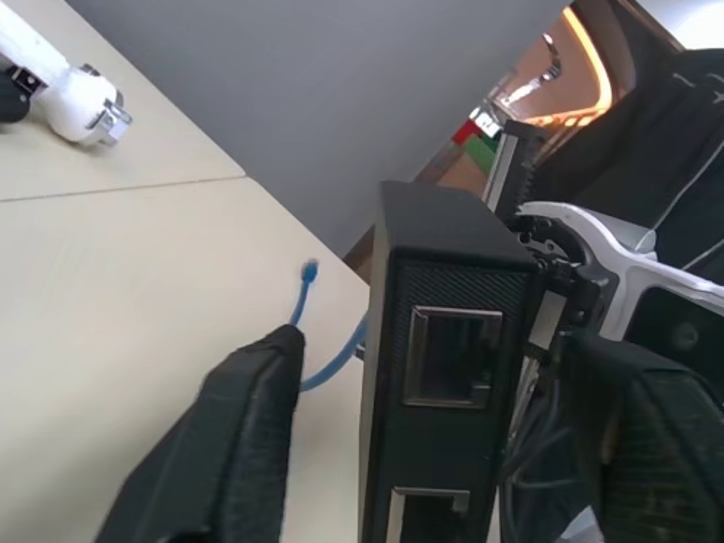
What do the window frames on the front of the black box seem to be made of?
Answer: Shiny metal or metallic plastic
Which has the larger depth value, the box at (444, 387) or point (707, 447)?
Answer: the box at (444, 387)
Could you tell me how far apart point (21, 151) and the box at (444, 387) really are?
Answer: approximately 382mm
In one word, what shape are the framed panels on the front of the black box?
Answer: Rectangular
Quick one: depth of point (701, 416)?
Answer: approximately 68mm
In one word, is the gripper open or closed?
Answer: Open
